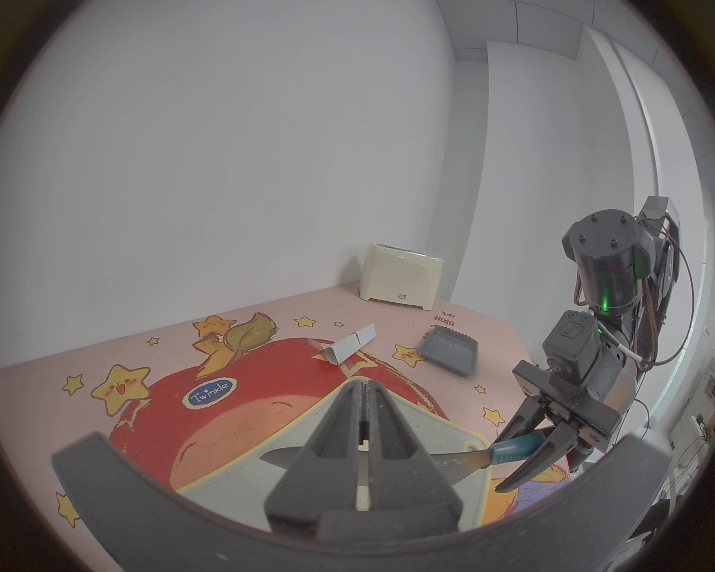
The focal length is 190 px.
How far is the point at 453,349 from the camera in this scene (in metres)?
0.360

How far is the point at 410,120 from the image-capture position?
687 millimetres

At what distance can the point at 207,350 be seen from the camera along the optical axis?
0.731 feet

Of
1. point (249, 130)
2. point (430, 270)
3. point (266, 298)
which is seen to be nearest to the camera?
point (249, 130)

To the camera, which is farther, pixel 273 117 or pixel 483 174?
pixel 483 174

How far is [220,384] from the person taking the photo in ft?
0.592

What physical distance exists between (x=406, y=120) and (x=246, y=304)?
91.4 cm

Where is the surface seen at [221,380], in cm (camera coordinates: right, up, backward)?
(-16.0, -11.3, -18.7)

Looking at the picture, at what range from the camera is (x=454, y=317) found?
0.562 metres

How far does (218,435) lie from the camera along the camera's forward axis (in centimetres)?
12.5

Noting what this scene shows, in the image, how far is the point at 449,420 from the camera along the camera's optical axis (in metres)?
0.195

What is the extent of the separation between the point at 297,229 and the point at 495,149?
1.421 m

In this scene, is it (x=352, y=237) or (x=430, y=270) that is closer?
(x=430, y=270)

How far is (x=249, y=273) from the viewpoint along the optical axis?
356 mm

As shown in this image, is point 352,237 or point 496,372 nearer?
point 496,372

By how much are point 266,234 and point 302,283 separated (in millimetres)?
171

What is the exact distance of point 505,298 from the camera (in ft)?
3.718

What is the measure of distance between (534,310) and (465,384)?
1.317m

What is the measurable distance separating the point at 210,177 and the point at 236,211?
74 mm

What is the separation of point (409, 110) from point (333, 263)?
0.765m

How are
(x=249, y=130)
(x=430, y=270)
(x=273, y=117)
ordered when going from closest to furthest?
(x=249, y=130) → (x=273, y=117) → (x=430, y=270)

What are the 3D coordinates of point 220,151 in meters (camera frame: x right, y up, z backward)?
(-0.217, 0.213, -0.229)

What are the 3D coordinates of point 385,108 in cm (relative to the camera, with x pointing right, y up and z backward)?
(9.9, 61.8, -52.6)
